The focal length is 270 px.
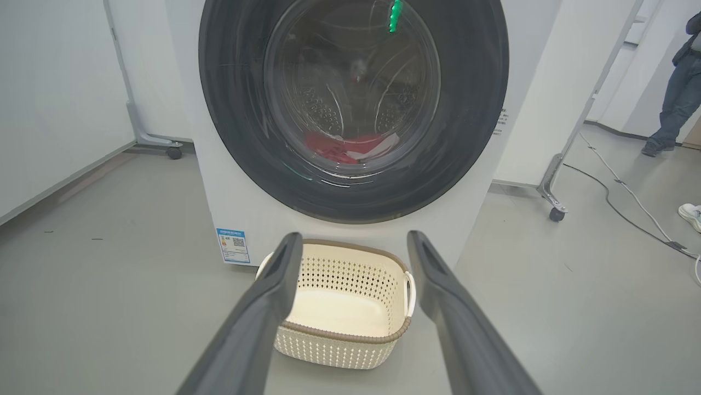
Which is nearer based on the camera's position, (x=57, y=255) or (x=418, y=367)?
(x=418, y=367)

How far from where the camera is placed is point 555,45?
2.761ft

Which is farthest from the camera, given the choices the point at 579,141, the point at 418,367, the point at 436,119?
the point at 579,141

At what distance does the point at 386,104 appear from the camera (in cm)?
48.6

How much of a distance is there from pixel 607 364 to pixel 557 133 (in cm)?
81.5

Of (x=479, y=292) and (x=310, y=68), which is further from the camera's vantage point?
(x=479, y=292)

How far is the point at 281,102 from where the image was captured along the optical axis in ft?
1.553

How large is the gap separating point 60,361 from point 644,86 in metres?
3.756

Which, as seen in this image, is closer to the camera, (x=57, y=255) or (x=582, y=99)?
(x=57, y=255)

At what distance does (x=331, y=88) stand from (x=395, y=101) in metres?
0.119

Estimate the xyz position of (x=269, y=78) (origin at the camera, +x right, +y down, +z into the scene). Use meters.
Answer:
(-0.139, -0.221, 0.441)

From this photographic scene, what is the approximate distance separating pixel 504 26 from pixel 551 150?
93.1 centimetres

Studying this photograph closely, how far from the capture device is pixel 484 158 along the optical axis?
476 mm

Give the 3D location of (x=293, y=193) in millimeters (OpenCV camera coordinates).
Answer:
(-108, -32, 489)

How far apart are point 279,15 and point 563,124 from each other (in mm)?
1091

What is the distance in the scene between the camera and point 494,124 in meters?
0.403

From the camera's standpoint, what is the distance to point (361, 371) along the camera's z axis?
499 millimetres

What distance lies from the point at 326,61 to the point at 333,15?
0.068m

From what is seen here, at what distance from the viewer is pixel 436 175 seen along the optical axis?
45.4 cm

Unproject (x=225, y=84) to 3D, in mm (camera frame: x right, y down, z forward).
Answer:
(-196, -195, 405)

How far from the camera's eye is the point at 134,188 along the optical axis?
90.6 centimetres

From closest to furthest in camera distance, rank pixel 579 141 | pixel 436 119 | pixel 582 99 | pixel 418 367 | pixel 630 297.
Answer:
pixel 436 119
pixel 418 367
pixel 630 297
pixel 582 99
pixel 579 141

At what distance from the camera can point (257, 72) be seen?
0.424m
